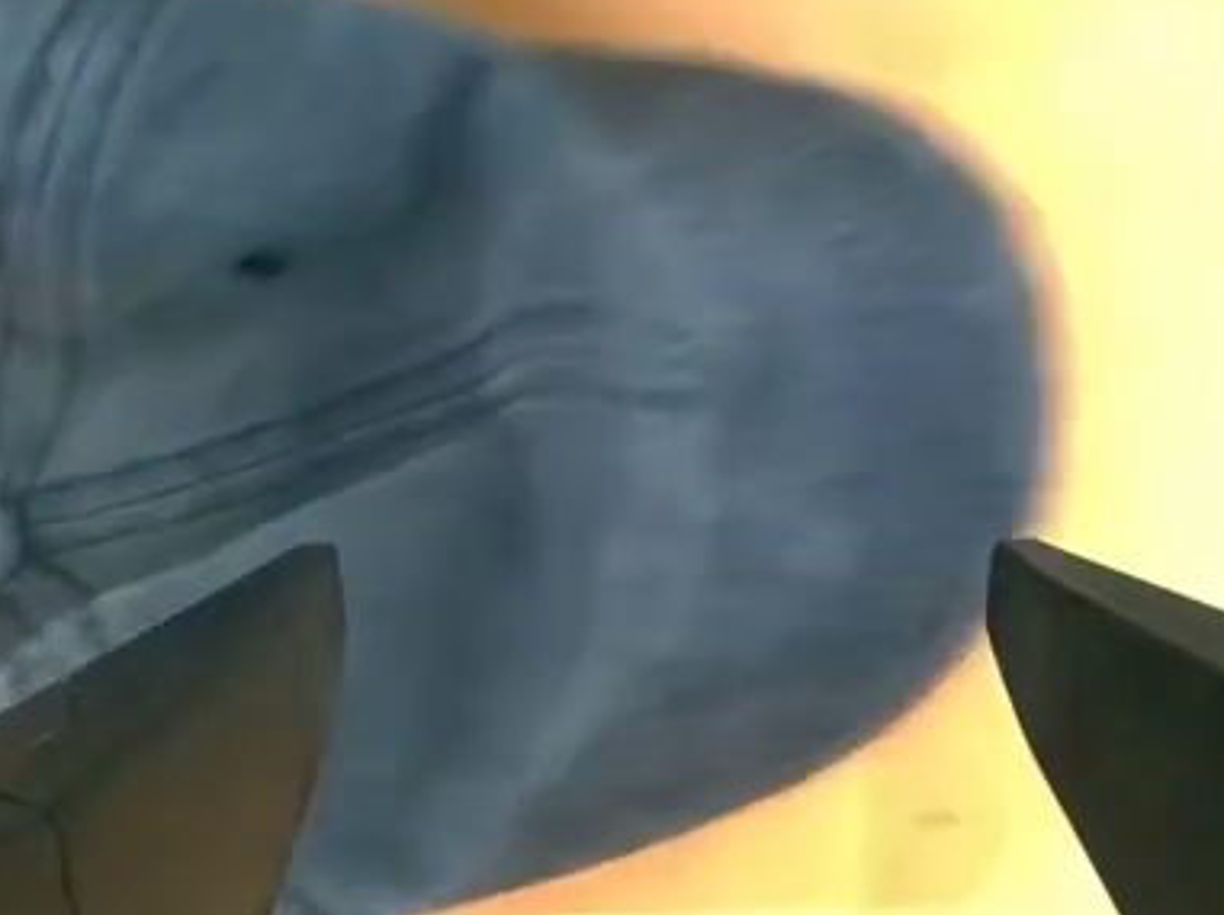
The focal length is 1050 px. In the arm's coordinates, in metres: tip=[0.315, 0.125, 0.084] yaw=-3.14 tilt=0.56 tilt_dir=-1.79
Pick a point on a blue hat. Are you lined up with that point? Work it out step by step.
Blue hat: at (303, 268)
Going straight down, the gripper lands at: (591, 581)
Gap right in the image ≈ -0.043 m
Gap up in the image ≈ 0.047 m
Image right, in the arm's axes = (cos(yaw), sin(yaw)) = (cos(-3.14), sin(-3.14)) = (-1.000, -0.002)
Image up, in the arm's axes = (-sin(yaw), cos(yaw)) = (0.002, -1.000)
Move = gap right × image right + gap up × image up = -0.043 × (-1.000, -0.002) + 0.047 × (0.002, -1.000) = (0.043, -0.047) m
Target = tip + move = (0.315, 0.125) + (0.043, -0.047) = (0.358, 0.078) m
Length of the move = √(0.043² + (-0.047)²) = 0.064 m
Lined up (within 0.02 m)? 0.064 ≥ 0.02, so no
